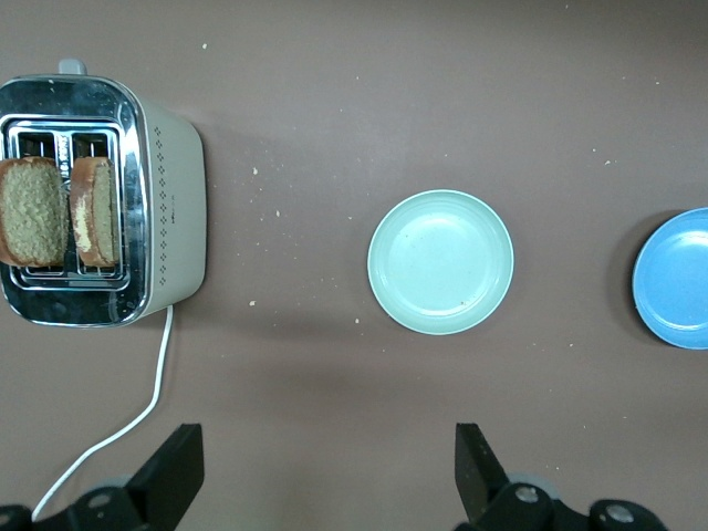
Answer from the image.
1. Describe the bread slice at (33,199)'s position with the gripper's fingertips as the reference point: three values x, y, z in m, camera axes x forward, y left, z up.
(0.243, 0.300, 0.130)
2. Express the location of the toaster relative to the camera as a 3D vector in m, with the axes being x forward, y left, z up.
(0.406, 0.277, 0.148)
